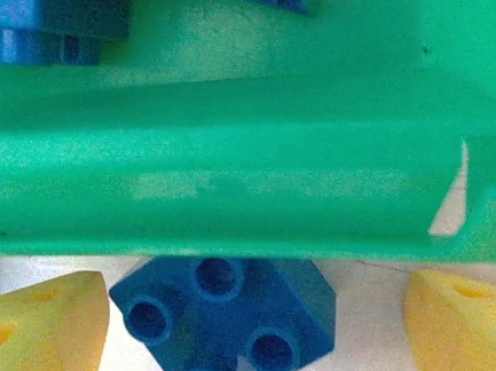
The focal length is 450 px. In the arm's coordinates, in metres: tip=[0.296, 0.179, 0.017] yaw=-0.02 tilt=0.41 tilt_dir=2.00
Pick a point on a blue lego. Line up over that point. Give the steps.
Blue lego: pixel (228, 325)
Going straight down, the gripper lands at: (255, 293)
Gap right in the image ~ -0.002 m
Gap up in the image ~ 0.000 m
Image right, in the arm's axes = (cos(yaw), sin(yaw)) = (cos(-0.02), sin(-0.02)) = (1.000, -0.020)
Image up, in the arm's axes = (-sin(yaw), cos(yaw)) = (0.020, 1.000)
Move = gap right * image right + gap up * image up = -0.002 * (1.000, -0.020) + 0.000 * (0.020, 1.000) = (-0.002, 0.000) m
Goal = tip + move = (0.296, 0.179) + (-0.002, 0.000) = (0.294, 0.179) m
Length of the move = sqrt((-0.002)**2 + 0.000**2) = 0.002 m
Lined up to begin with (within 0.02 m)? 0.002 < 0.02, so yes
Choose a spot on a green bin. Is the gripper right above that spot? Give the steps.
Green bin: pixel (246, 128)
Going straight down, the gripper lands at: (255, 293)
Gap right in the image ~ 0.007 m
Gap up in the image ~ 0.038 m
Image right, in the arm's axes = (cos(yaw), sin(yaw)) = (cos(-0.02), sin(-0.02)) = (1.000, -0.020)
Image up, in the arm's axes = (-sin(yaw), cos(yaw)) = (0.020, 1.000)
Move = gap right * image right + gap up * image up = 0.007 * (1.000, -0.020) + 0.038 * (0.020, 1.000) = (0.008, 0.038) m
Goal = tip + move = (0.296, 0.179) + (0.008, 0.038) = (0.304, 0.217) m
Length of the move = sqrt(0.008**2 + 0.038**2) = 0.039 m
Lined up (within 0.02 m)? 0.039 >= 0.02, so no
